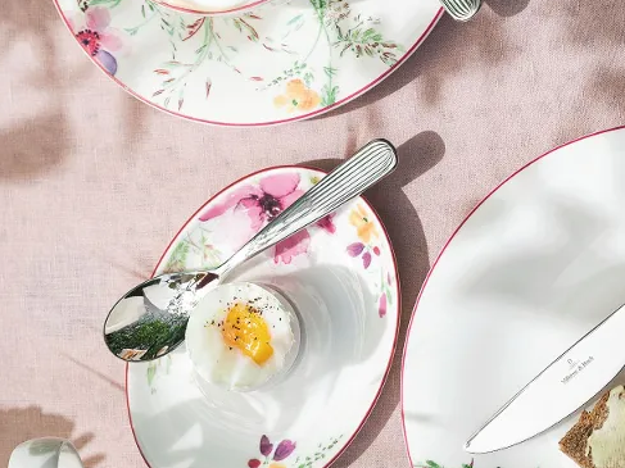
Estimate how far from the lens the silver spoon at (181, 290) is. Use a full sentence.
In this image, the depth of the silver spoon at (181, 290) is roughly 0.567 meters.
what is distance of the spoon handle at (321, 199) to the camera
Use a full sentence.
The estimated depth of the spoon handle at (321, 199) from the camera is 0.548 meters.
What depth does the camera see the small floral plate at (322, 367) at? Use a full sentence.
Relative to the camera, the small floral plate at (322, 367) sits at a depth of 0.559 meters.
